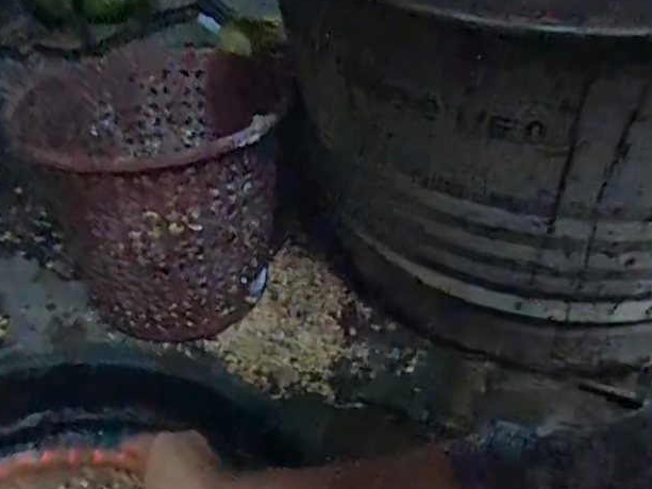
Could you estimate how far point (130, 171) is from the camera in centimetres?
55.4

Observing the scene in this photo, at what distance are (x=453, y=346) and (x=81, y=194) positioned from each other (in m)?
0.413

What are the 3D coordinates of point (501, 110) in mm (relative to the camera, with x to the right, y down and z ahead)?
(111, -85, 394)

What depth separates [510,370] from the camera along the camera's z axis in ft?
2.157

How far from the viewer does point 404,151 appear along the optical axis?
1.543ft

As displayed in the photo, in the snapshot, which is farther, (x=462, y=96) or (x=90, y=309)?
(x=90, y=309)

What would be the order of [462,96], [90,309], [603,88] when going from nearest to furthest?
[603,88]
[462,96]
[90,309]

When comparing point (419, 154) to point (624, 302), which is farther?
point (624, 302)

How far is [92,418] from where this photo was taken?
56.4 cm

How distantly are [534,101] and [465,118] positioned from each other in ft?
0.159

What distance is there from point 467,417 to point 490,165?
1.020ft

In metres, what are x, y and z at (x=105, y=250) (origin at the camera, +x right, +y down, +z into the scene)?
(-0.221, 0.006, 0.615)

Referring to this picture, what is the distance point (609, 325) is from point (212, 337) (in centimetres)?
42.8

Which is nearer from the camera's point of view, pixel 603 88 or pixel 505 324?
pixel 603 88

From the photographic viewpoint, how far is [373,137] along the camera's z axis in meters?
0.483

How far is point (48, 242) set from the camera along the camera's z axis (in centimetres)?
86.7

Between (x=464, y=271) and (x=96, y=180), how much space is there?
0.345m

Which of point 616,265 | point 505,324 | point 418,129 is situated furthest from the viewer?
point 505,324

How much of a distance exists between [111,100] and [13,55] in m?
0.620

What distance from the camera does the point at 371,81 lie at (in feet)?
1.394

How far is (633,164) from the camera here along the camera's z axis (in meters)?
0.404

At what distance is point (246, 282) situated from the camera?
0.719m

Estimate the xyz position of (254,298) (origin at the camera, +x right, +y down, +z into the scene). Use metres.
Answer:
(-0.087, 0.066, 0.753)
